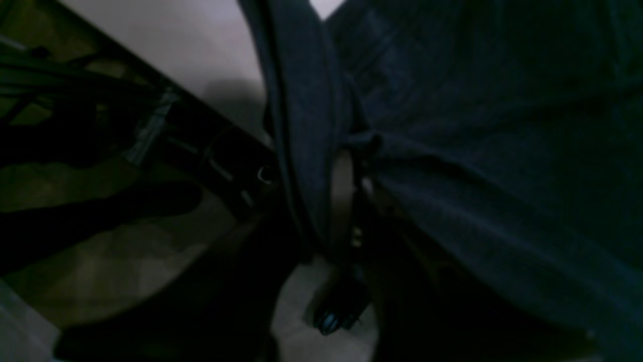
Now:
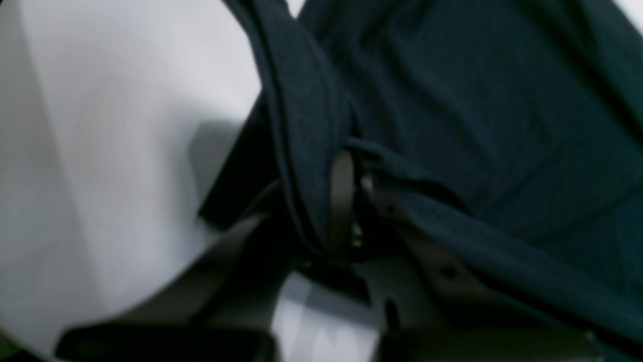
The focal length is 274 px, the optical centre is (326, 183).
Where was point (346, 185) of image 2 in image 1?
moved
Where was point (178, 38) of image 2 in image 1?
out of view
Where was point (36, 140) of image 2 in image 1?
out of view
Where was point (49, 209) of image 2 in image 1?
out of view
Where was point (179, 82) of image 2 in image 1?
out of view
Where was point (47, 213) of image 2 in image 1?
out of view
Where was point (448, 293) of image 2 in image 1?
on the gripper
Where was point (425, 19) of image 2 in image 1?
out of view
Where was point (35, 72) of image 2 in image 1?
out of view
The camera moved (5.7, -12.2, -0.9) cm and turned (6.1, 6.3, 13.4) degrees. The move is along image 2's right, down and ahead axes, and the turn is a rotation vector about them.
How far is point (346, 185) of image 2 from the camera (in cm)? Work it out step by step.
In image 1: it moved, so can't triangulate
Depth ≈ 9.9 cm
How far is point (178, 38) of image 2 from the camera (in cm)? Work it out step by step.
In image 1: out of view, so can't triangulate
Depth ≈ 16.6 cm
